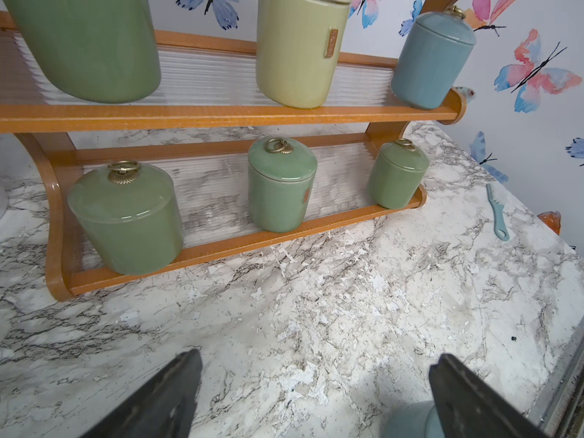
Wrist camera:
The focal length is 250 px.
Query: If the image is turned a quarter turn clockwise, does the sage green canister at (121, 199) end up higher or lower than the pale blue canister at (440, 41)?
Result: higher
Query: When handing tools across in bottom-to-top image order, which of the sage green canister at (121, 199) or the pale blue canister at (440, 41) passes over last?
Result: the pale blue canister
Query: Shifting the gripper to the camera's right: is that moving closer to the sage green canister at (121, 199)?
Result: no
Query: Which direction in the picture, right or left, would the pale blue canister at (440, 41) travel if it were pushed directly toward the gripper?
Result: left
